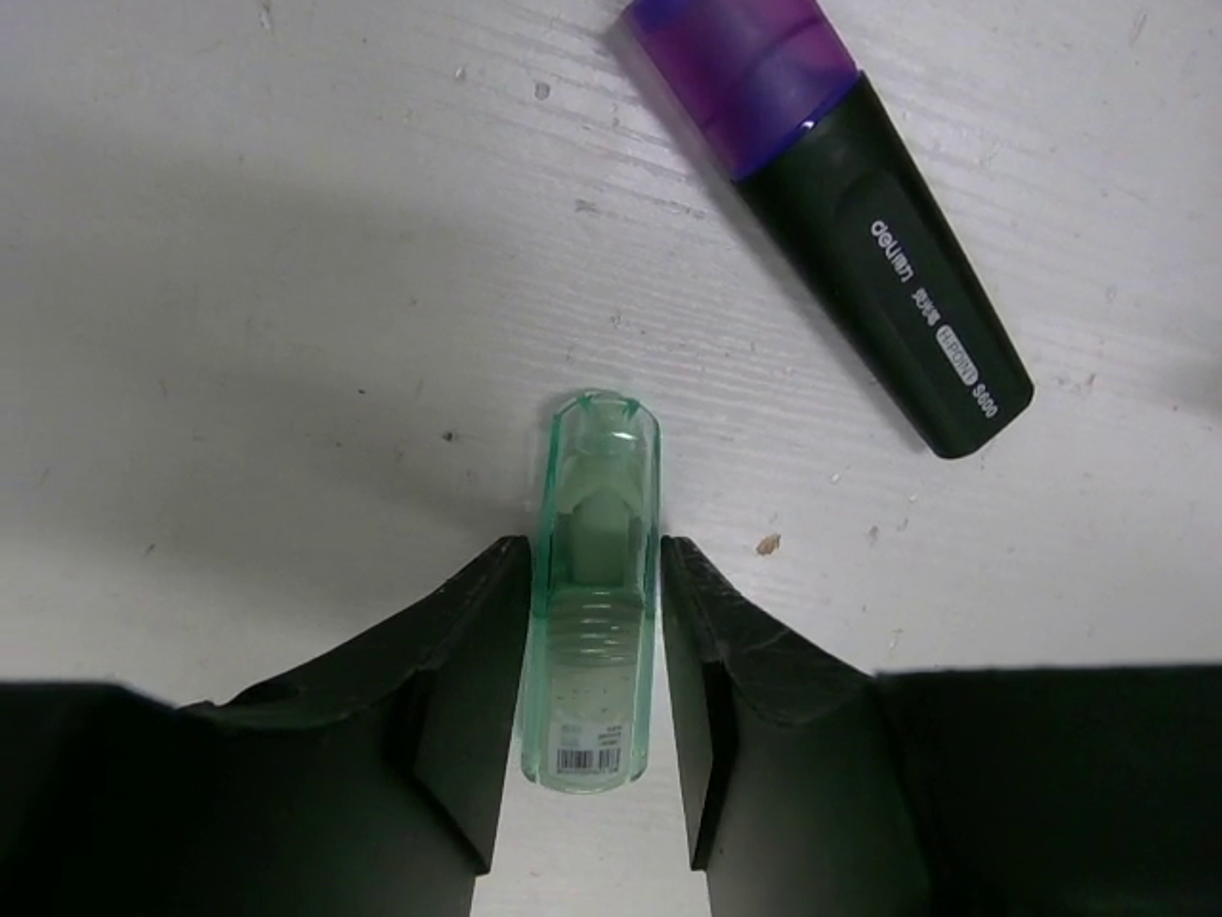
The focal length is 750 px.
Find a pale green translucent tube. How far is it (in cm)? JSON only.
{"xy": [587, 686], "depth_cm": 14.9}
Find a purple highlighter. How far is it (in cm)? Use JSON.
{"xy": [760, 71], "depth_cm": 11.6}
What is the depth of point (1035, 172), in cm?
14.5
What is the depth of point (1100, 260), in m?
0.154
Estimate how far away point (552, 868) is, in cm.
18.0
